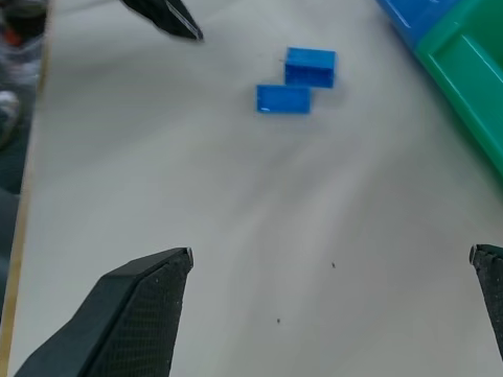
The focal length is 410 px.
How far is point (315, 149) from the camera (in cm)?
24.0
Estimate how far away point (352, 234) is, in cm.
20.4
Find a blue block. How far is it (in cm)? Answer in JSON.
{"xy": [310, 67], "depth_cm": 25.1}
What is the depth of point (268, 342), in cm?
17.1
